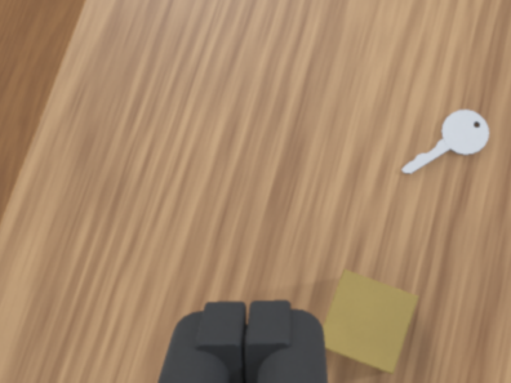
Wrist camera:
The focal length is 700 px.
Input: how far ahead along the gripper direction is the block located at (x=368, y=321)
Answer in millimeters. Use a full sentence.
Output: Looking down the gripper's axis, the fingertips are behind the block located at (x=368, y=321) by 176 mm.
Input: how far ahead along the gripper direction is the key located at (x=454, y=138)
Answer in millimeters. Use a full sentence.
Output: Looking down the gripper's axis, the fingertips are behind the key located at (x=454, y=138) by 257 mm.
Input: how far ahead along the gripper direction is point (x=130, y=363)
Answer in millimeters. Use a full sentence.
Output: Looking down the gripper's axis, the fingertips are behind point (x=130, y=363) by 209 mm.
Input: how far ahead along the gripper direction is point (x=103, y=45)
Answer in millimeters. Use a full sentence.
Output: Looking down the gripper's axis, the fingertips are behind point (x=103, y=45) by 312 mm.
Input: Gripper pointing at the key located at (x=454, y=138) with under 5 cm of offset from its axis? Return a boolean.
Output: False
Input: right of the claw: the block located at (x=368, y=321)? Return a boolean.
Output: True
